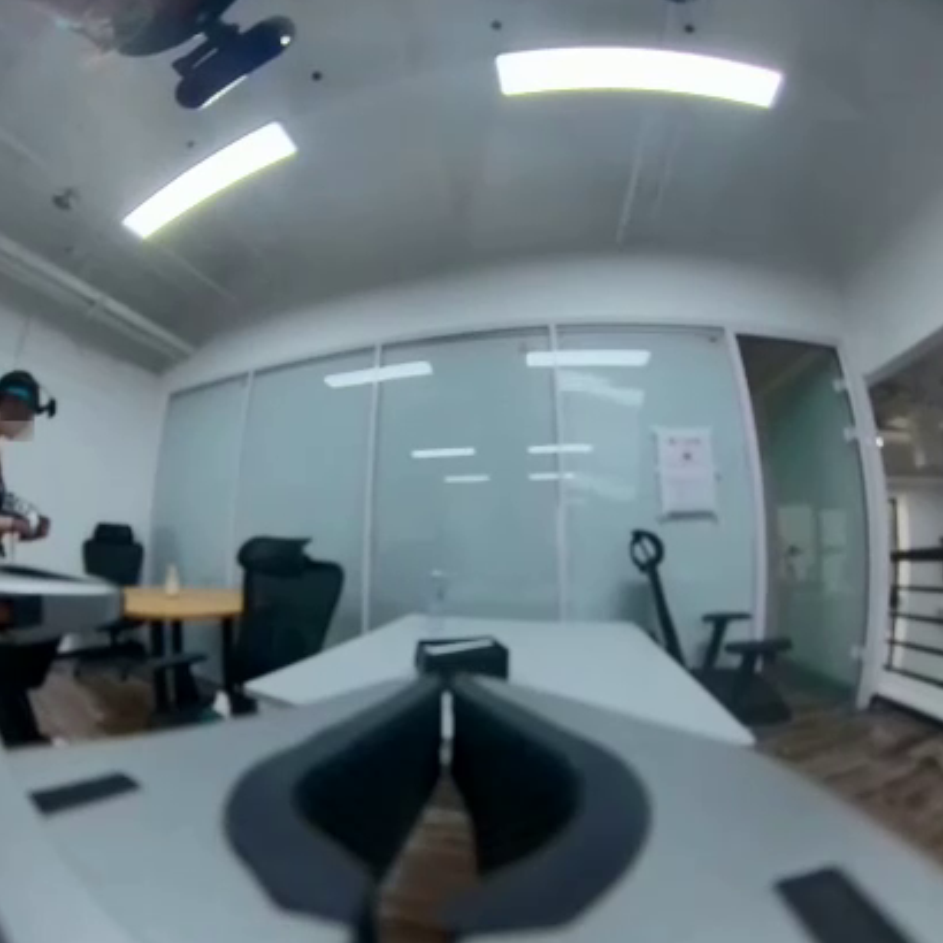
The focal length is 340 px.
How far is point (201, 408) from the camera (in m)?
2.498
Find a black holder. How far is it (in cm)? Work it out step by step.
Location: (461, 656)
Edges: (415, 656), (509, 656)
Size in pixels = 509 - 415 = 94 px
True size ~ 21.7 cm
Distance = focal length * true size / size in pixels = 340 * 21.7 / 94 = 78.5 cm
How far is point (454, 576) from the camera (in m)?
1.837
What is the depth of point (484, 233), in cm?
203.4
